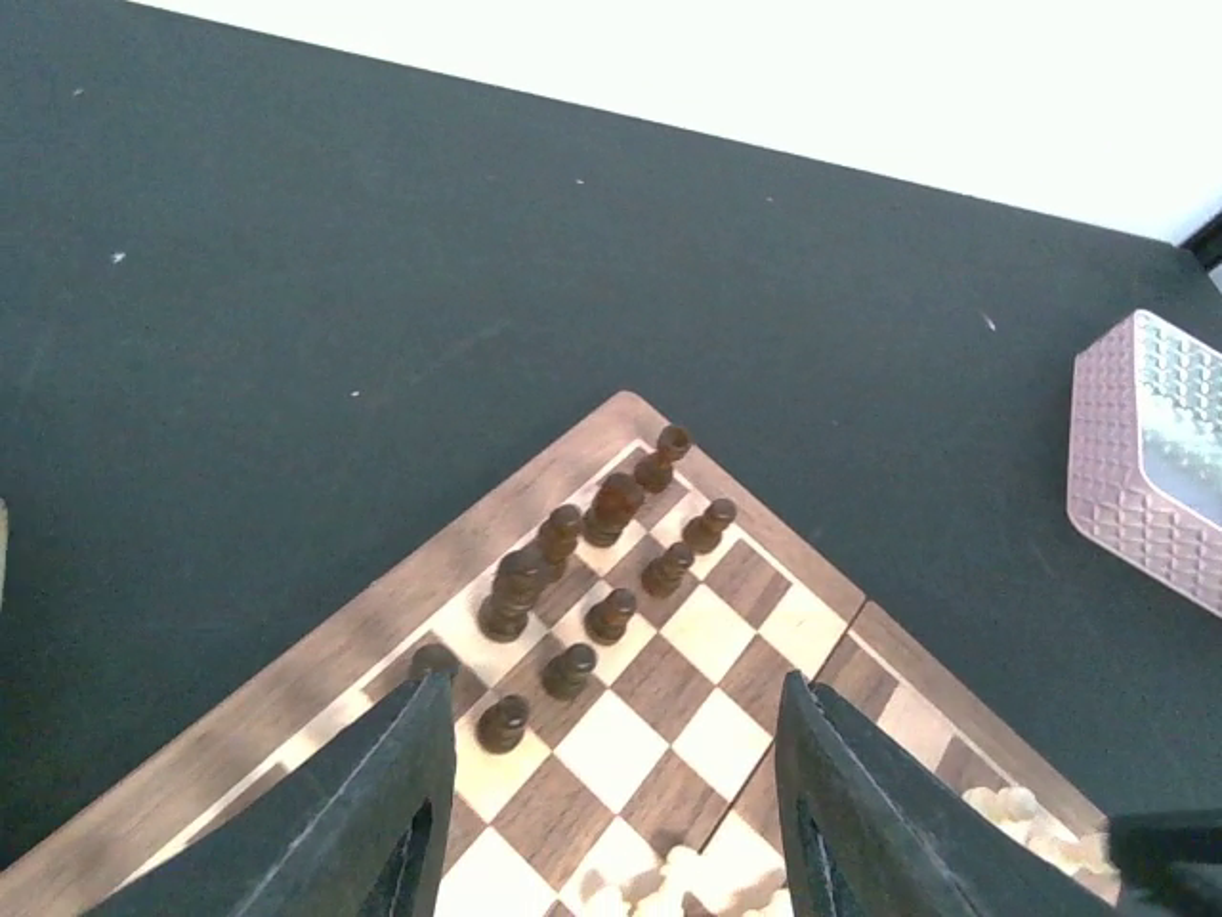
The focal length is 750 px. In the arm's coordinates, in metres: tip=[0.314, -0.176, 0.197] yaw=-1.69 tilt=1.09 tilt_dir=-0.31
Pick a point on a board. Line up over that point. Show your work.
Board: pixel (655, 763)
Going straight down, the gripper lands at: (426, 877)
Offset right in the image ≈ 0.070 m
Offset up in the image ≈ 0.036 m
Image right, in the arm's axes = (cos(yaw), sin(yaw)) = (cos(-1.69), sin(-1.69)) = (-0.119, -0.993)
Image up, in the arm's axes = (-sin(yaw), cos(yaw)) = (0.993, -0.119)
Move = offset right × image right + offset up × image up = 0.070 × (-0.119, -0.993) + 0.036 × (0.993, -0.119) = (0.027, -0.074) m
Target = tip + move = (0.314, -0.176) + (0.027, -0.074) = (0.341, -0.250) m
Length of the move = √(0.027² + (-0.074)²) = 0.079 m
Lined up before moving (within 0.02 m)? 0.079 ≥ 0.02, so no
